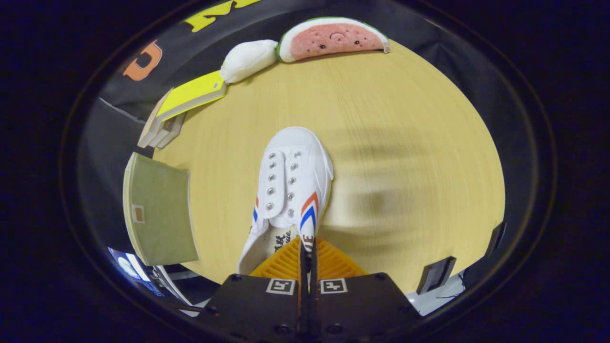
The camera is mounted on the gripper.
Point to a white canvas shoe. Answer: (x=290, y=186)
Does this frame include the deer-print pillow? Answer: no
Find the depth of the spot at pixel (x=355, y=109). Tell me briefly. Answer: Around 222 millimetres.
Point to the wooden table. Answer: (x=405, y=143)
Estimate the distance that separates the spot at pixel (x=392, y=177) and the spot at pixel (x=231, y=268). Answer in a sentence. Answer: I get 339 millimetres.
